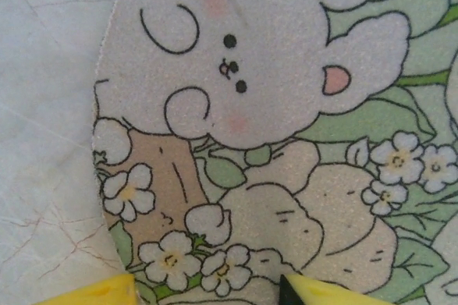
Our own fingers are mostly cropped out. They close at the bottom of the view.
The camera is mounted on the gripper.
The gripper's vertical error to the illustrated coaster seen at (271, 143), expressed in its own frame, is 43 millimeters up.
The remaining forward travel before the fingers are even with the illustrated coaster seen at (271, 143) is 11 millimeters.
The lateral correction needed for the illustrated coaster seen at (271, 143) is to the right.
